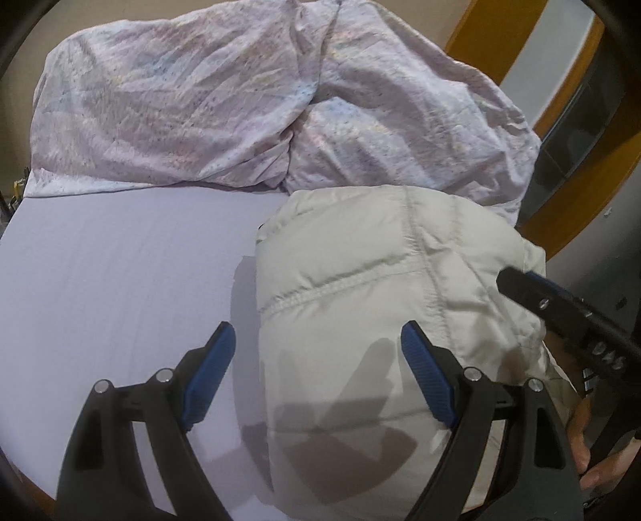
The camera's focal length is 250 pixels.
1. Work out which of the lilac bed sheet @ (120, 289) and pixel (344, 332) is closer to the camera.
pixel (344, 332)
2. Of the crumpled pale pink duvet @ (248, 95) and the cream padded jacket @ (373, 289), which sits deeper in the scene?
the crumpled pale pink duvet
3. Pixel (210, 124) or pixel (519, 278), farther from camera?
pixel (210, 124)
